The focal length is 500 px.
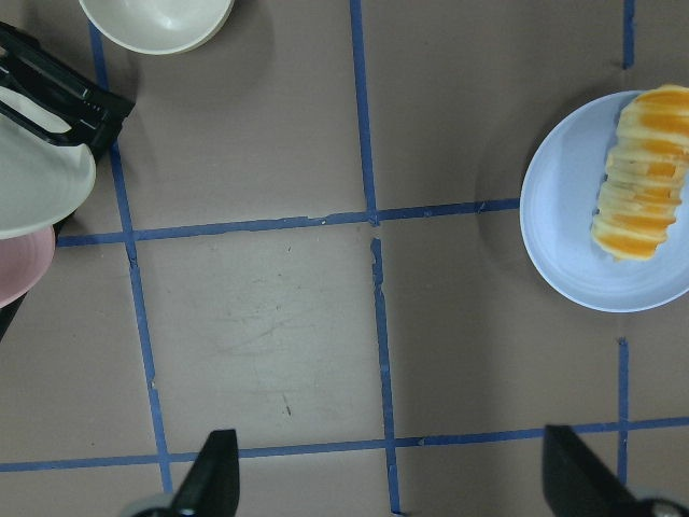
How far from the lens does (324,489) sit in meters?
0.53

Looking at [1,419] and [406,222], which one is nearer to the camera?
[406,222]

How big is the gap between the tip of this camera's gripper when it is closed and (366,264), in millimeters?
335

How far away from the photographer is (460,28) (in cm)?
45.2

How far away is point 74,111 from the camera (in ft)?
1.46

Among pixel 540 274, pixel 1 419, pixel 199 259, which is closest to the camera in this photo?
pixel 540 274

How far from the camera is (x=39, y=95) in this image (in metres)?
0.44

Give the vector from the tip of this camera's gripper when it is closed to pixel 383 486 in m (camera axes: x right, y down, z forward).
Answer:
(0.026, 0.183, 0.371)

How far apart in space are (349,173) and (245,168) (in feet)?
0.33

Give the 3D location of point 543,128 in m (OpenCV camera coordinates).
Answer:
(0.183, -0.123, 0.466)

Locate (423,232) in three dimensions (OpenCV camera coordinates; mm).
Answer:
(74, -28, 485)

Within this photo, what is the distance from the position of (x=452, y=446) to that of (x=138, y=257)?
374 millimetres

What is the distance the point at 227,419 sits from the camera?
523mm

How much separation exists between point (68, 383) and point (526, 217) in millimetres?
490

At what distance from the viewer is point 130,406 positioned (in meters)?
0.52

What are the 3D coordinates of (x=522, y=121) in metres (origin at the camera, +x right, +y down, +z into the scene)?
(0.163, -0.130, 0.465)

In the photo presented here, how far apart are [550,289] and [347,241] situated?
8.11 inches

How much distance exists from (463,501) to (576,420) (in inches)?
5.76

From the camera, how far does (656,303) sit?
467 millimetres

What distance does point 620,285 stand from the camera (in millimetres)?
481

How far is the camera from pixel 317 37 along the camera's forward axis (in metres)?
0.46

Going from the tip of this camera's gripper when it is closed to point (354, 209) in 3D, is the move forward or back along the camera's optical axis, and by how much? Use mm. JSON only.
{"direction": "forward", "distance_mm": 322}

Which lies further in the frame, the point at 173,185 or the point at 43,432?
the point at 43,432

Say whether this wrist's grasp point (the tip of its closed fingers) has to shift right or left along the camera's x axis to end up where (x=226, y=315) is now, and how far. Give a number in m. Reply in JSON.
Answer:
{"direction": "left", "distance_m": 0.134}

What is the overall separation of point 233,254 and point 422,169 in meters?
0.20

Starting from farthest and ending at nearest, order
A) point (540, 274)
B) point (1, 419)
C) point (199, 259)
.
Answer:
point (1, 419) → point (199, 259) → point (540, 274)
